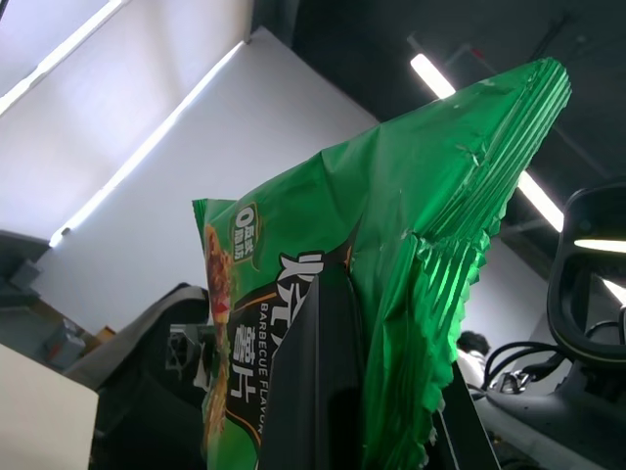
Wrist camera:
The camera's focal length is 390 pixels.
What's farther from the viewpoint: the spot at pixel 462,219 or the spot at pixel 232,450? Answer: The spot at pixel 232,450.
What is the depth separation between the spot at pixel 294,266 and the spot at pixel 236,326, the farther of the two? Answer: 22 mm.
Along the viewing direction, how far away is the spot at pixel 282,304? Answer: 122 mm.
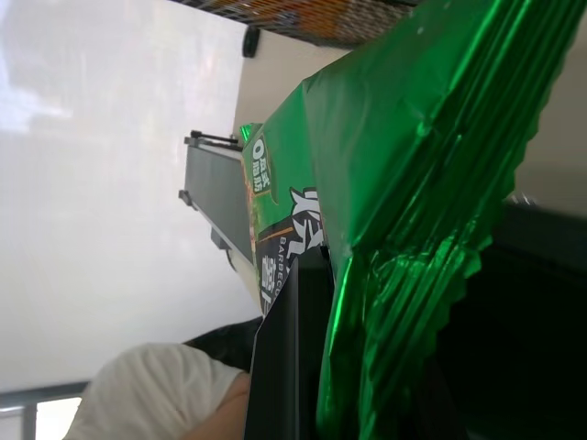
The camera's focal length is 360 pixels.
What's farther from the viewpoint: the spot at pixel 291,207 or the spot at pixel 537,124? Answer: The spot at pixel 291,207.
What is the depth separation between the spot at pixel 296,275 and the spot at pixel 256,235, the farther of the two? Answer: 69 mm.
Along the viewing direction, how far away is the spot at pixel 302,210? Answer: 110 mm.
